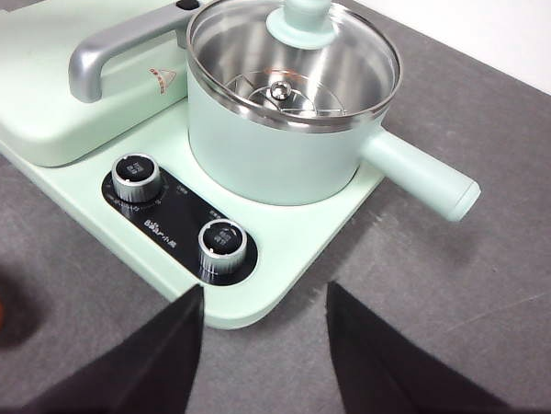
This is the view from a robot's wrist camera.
Along the gripper's forward direction, how far do the fingertips have left to the pot at (305, 125)? Answer in inches. Just the number. 6.1
The pot at (305, 125) is the target. How far do I shift sideways and vertically to align? Answer in inches. Just the number. Use signs: + is left and up. (-1.0, +0.8)
